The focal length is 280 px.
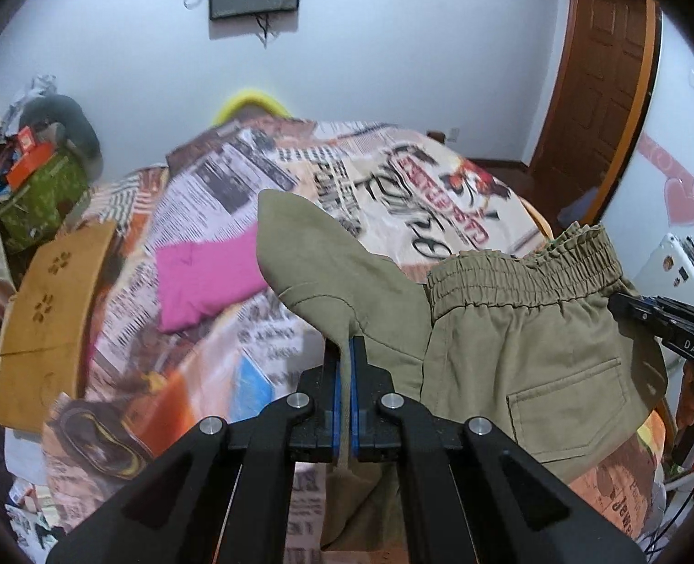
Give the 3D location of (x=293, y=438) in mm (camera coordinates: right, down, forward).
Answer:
(-14, 43, 67)

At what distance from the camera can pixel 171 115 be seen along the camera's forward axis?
997 millimetres

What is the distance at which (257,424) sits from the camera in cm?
6.8

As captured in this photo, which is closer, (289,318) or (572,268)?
(572,268)

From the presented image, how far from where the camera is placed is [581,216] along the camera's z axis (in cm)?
122.6

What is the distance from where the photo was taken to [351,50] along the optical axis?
1048mm

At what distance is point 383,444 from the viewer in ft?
0.216

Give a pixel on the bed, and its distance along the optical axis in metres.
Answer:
[390, 176], 0.530 metres

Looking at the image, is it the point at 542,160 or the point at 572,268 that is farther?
the point at 542,160

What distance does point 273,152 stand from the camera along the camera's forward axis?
0.534 m

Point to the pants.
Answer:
[518,346]

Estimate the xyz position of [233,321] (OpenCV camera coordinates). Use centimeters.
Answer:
(-12.4, 4.3, 29.0)

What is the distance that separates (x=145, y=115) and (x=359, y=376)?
154.7 centimetres

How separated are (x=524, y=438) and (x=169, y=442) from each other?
0.981ft

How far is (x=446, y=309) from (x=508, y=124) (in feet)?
7.321

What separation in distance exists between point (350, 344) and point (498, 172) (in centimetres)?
229.0

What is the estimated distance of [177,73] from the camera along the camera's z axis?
0.855 m

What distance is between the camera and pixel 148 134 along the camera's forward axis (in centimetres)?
101.0

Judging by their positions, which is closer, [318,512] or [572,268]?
[318,512]
